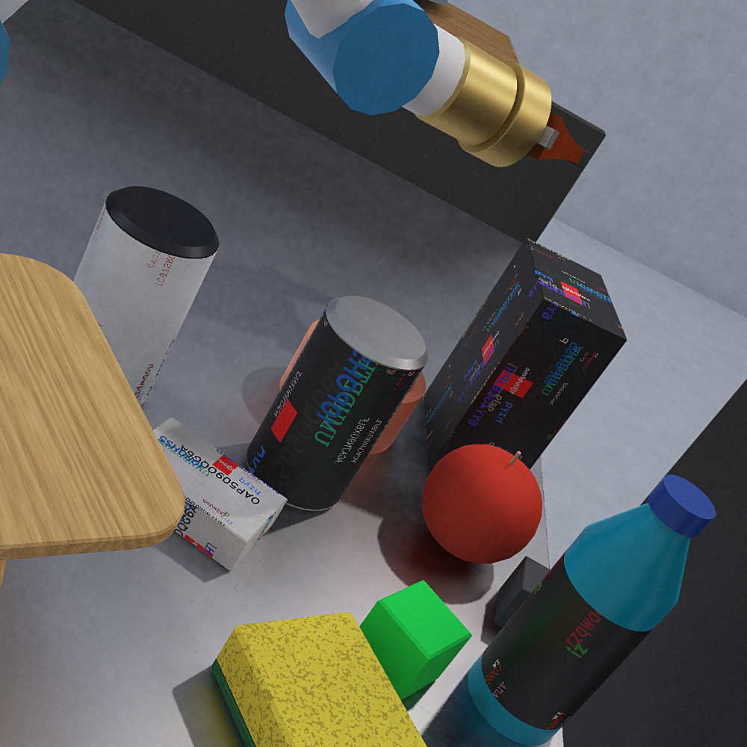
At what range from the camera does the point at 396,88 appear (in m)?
0.680

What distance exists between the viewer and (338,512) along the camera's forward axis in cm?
62.9

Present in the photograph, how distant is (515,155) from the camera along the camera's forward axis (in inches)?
29.63

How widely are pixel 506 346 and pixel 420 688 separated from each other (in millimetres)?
238

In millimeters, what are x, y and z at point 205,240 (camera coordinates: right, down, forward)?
(-93, -74, 558)

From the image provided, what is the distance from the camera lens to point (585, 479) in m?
2.344

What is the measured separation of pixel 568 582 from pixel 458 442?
0.208 meters

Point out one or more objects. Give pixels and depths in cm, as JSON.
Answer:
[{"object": "cube", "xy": [414, 637], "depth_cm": 51.0}]

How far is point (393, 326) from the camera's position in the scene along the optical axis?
0.585 meters

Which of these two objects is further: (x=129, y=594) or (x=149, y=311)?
(x=149, y=311)

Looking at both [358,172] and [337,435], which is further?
[358,172]

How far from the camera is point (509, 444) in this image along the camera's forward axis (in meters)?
0.707

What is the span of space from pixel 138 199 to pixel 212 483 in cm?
16.3

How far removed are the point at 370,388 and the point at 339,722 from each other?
18.4 cm

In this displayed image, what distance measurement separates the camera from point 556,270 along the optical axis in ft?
2.306

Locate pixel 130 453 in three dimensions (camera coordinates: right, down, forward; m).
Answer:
(-0.101, 0.033, 0.418)

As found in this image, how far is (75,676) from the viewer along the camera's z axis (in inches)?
17.56

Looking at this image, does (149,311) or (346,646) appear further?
(149,311)
